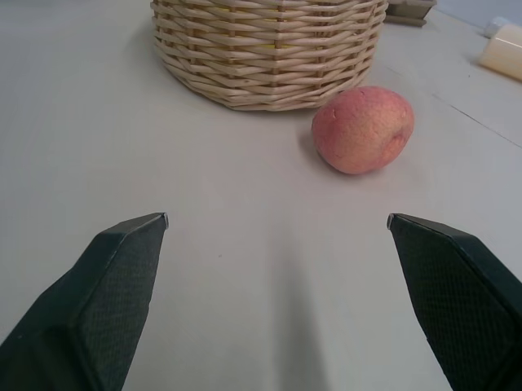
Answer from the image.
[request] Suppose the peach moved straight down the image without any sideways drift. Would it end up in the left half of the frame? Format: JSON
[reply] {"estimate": "no"}
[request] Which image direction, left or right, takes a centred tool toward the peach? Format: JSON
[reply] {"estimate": "right"}
